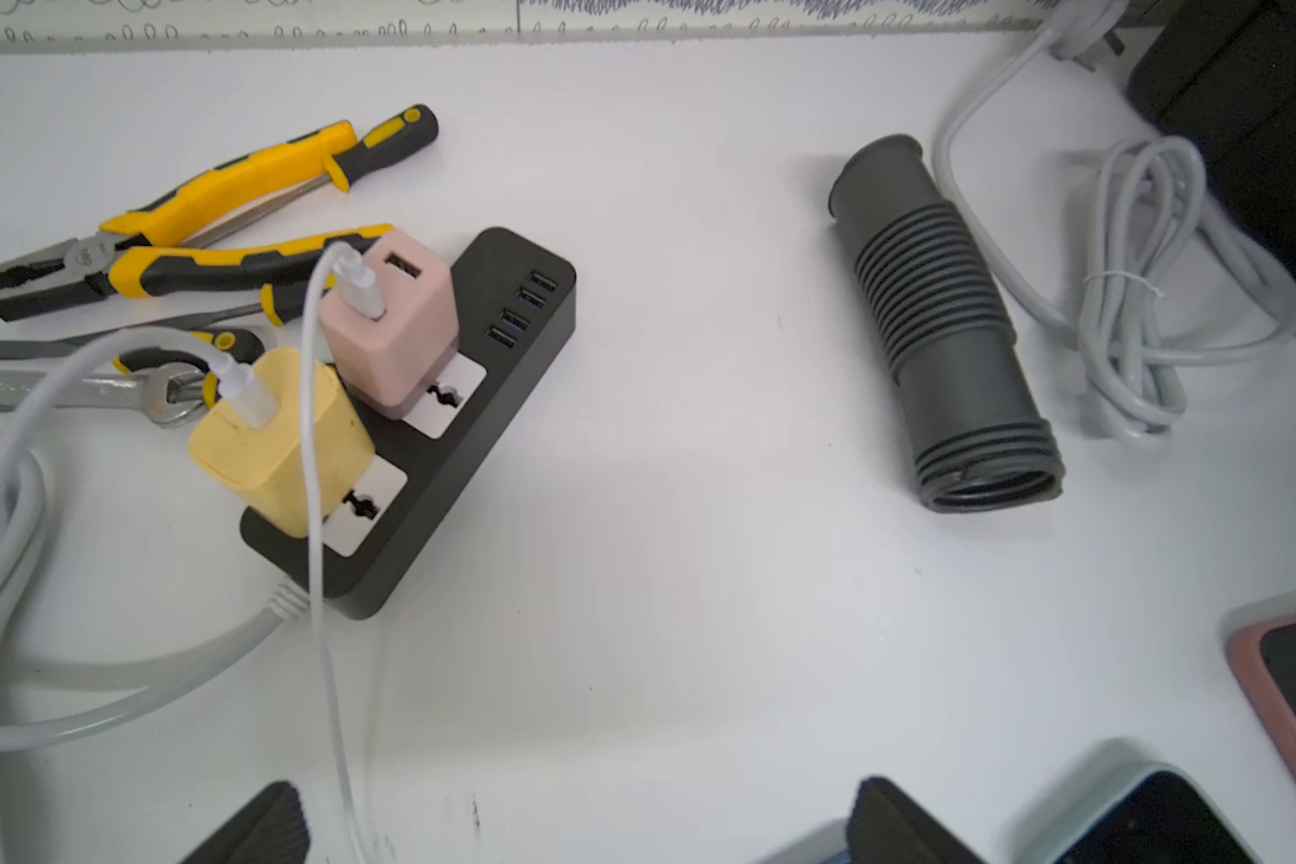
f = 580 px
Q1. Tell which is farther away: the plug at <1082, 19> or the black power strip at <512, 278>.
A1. The plug, it's more distant.

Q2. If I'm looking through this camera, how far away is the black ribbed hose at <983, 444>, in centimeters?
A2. Approximately 21.6 centimeters.

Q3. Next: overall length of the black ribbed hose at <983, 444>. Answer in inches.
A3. Best guess, 6.5 inches.

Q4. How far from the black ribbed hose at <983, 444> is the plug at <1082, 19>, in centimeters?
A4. Looks like 31.1 centimeters.

